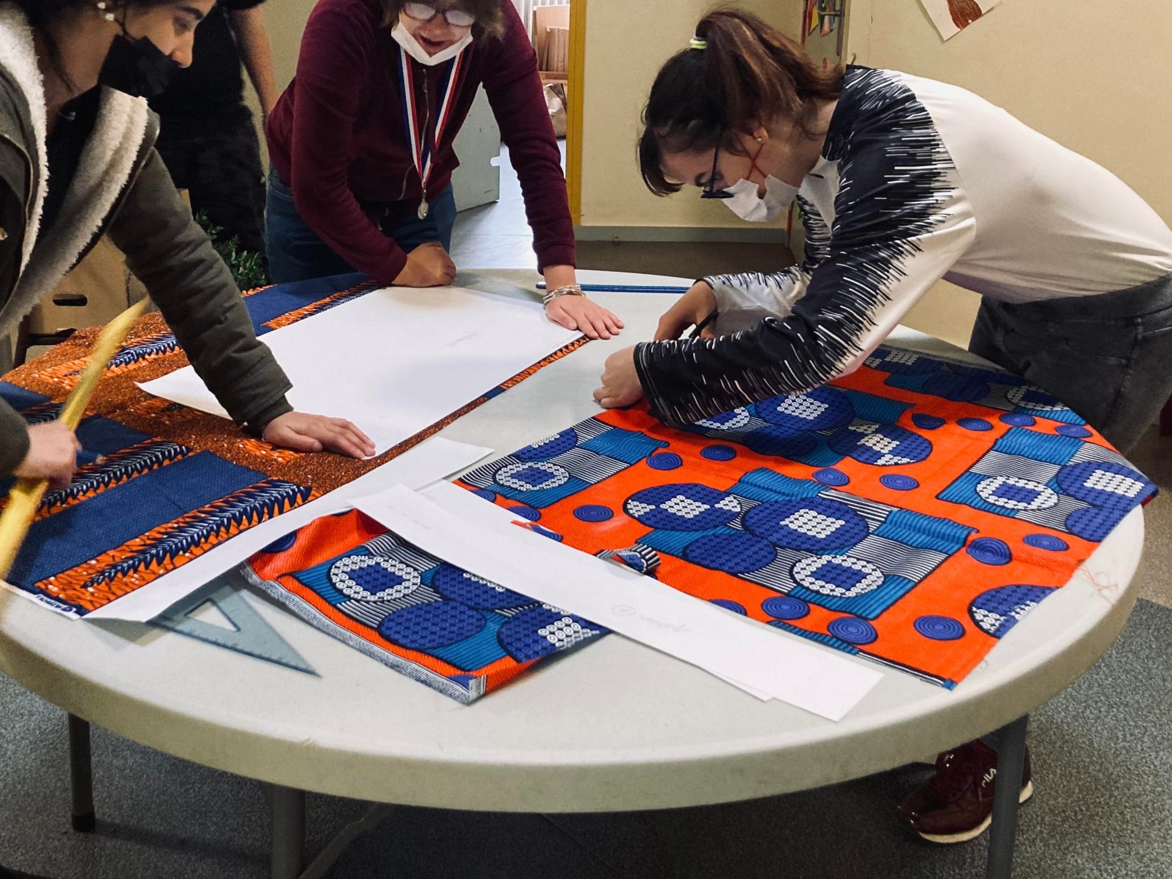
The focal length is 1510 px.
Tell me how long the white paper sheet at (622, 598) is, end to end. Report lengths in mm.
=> Looks like 569 mm.
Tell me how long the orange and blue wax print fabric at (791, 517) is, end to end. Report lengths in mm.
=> Looks like 1084 mm.
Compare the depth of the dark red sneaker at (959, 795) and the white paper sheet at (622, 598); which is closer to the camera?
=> Should be the white paper sheet.
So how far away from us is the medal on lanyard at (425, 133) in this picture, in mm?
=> 2881 mm.
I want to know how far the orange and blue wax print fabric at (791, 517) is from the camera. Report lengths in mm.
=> That's 1776 mm.
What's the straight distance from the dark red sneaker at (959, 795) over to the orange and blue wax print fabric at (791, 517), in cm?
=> Estimated: 98.9 cm.
